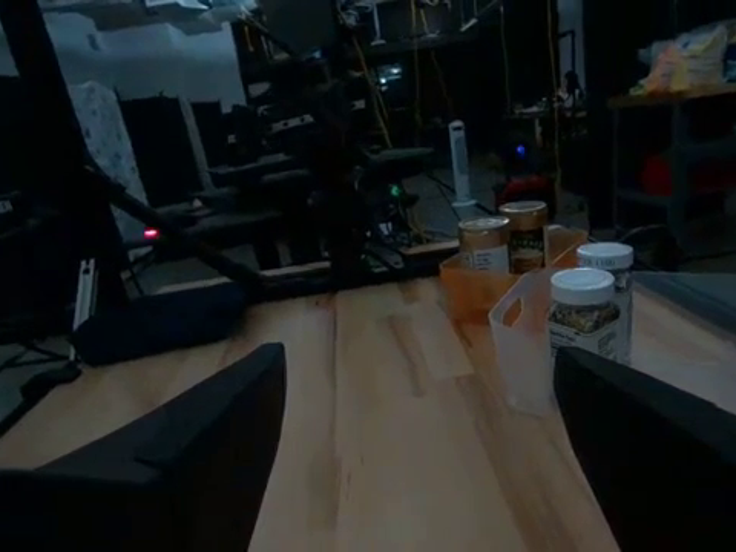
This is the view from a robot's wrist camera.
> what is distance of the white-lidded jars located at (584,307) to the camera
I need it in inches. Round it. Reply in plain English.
The camera's distance to the white-lidded jars located at (584,307) comes out to 14 in.
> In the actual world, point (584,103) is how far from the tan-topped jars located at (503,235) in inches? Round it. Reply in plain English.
Between point (584,103) and the tan-topped jars located at (503,235), the distance is 131 in.
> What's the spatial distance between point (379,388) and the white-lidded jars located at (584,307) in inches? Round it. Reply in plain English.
The segment joining point (379,388) and the white-lidded jars located at (584,307) has a length of 8 in.
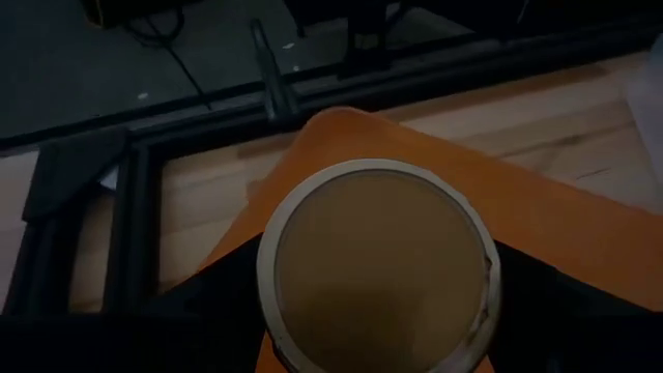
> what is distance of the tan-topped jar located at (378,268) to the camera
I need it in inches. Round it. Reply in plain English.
The camera's distance to the tan-topped jar located at (378,268) comes out to 3 in.
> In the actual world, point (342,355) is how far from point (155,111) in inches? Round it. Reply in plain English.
Between point (342,355) and point (155,111), the distance is 65 in.
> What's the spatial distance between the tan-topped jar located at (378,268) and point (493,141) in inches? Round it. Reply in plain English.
The segment joining the tan-topped jar located at (378,268) and point (493,141) has a length of 8 in.
